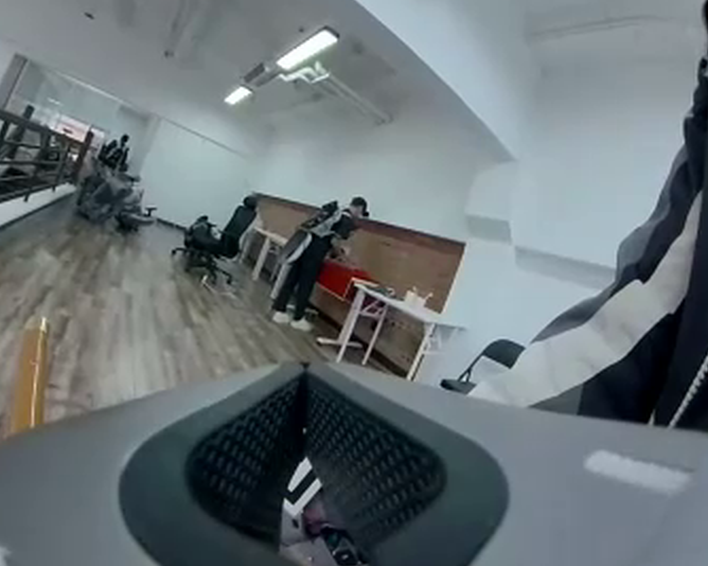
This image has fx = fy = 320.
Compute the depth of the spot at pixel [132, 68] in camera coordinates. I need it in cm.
400.7
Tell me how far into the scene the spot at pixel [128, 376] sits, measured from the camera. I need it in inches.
54.8
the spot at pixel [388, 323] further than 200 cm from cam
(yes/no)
yes
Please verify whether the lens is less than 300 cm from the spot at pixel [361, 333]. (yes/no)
no
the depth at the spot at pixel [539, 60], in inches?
90.2
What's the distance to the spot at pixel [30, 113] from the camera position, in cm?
345.1
